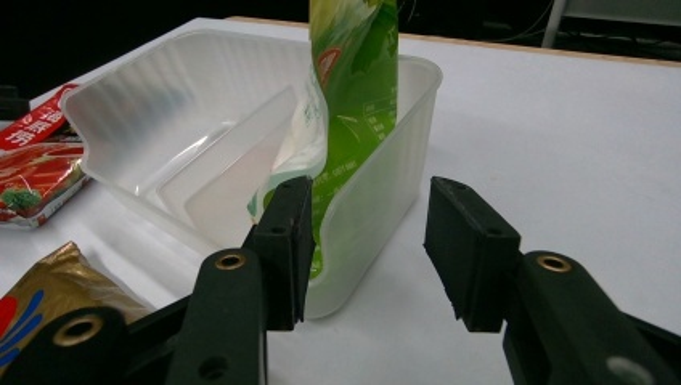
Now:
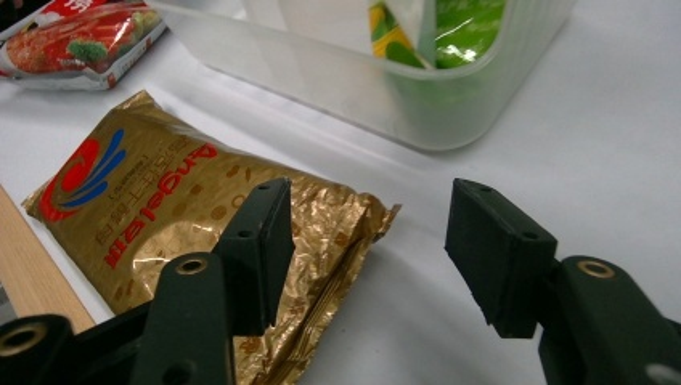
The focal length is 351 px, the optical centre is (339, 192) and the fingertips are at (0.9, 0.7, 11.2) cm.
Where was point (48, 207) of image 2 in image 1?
out of view
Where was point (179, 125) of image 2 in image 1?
[101, 286]
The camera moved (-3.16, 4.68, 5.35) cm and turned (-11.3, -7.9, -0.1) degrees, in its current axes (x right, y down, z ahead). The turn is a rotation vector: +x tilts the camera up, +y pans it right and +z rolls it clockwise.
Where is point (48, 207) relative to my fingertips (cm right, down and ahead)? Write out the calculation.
Same point in image 1: out of view, so can't triangulate
Depth by eye ≈ 17.6 cm
Right of the camera ≈ -14.8 cm
Down from the camera ≈ 0.8 cm
From the fingertips = (right, down, depth) − fingertips = (-14.8, 0.8, 17.6) − (0.9, 0.7, 11.2) = (-15.7, 0.1, 6.4) cm
Would closing now pinch that exact spot? no
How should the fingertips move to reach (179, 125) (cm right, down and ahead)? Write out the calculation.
Same point in image 1: (101, 286)
Lens distortion: small
With the camera's turn undone = (101, 286) rotated by (11.3, 7.9, 0.1) degrees = (172, 210)
Parallax in y = 210 − 125 = 85 px
Pixels from centre = 210 − 192 = 18 px
Depth = (focal length × move down − pixels from centre × move ahead) ÷ parallax = (351 × 4.68 − 18 × 5.35) ÷ 85 = (1642.68 − 96.3) ÷ 85 = 1546.38 ÷ 85 = 18.2 cm
Right of the camera ≈ -8.4 cm
Down from the camera ≈ -3.5 cm
From the fingertips = (right, down, depth) − fingertips = (-8.4, -3.5, 18.2) − (0.9, 0.7, 11.2) = (-9.3, -4.2, 7.0) cm
Would closing now pinch that exact spot? no
